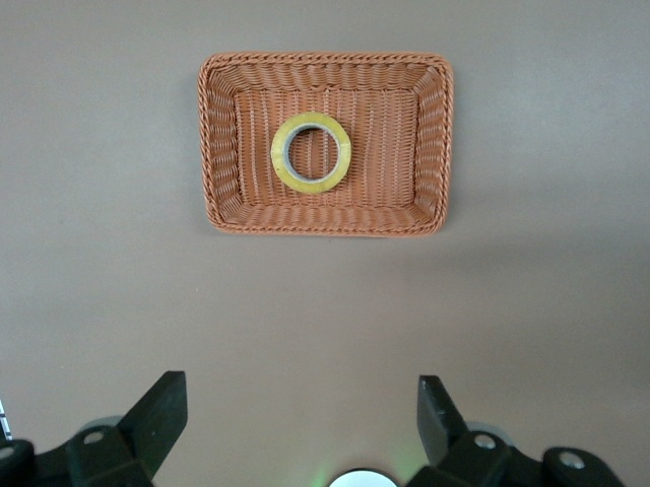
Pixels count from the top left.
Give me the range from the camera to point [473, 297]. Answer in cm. about 64.0 centimetres
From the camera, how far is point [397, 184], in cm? about 60.5 centimetres
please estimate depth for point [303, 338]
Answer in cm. about 66.6 centimetres
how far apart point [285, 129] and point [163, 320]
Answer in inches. about 15.1 inches
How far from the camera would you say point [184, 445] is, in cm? about 71.7 centimetres
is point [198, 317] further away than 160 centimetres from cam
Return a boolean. false
